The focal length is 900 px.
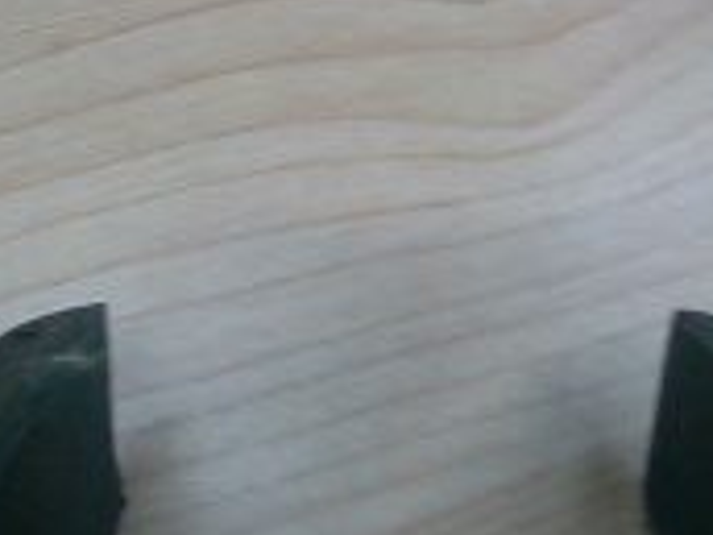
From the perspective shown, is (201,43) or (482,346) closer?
(482,346)

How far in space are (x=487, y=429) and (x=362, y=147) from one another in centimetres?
4.6

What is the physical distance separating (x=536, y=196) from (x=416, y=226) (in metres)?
0.018

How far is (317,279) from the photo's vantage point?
0.125 meters

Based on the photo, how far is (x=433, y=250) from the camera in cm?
12.8

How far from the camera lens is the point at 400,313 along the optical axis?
12.3 cm

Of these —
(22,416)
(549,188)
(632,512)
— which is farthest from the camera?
(549,188)

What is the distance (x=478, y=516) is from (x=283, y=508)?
2.4cm

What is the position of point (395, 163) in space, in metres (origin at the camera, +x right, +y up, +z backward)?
(0.006, 0.015, -0.135)

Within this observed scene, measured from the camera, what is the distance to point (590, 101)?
14.2cm

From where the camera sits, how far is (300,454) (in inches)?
4.43

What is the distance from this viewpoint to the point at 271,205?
131 millimetres

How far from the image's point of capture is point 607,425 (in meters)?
0.117

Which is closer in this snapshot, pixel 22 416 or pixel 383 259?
pixel 22 416

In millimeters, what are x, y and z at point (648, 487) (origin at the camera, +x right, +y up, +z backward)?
(36, -28, -112)

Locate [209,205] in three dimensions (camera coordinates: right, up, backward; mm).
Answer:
(-21, 9, -130)

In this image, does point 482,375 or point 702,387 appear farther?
point 482,375

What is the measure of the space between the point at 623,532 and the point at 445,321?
3.5 cm

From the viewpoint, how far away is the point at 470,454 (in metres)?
0.114

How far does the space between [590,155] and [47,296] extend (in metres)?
0.081

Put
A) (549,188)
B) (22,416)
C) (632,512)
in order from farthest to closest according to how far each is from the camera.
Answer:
(549,188) → (632,512) → (22,416)

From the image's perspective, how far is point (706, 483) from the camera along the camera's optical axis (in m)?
0.086
